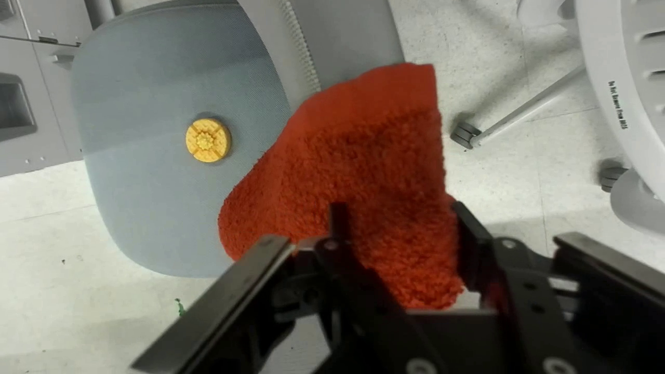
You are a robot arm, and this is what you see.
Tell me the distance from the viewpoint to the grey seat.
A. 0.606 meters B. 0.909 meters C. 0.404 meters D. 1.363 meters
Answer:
A. 0.606 meters
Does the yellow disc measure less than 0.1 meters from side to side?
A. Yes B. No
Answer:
A. Yes
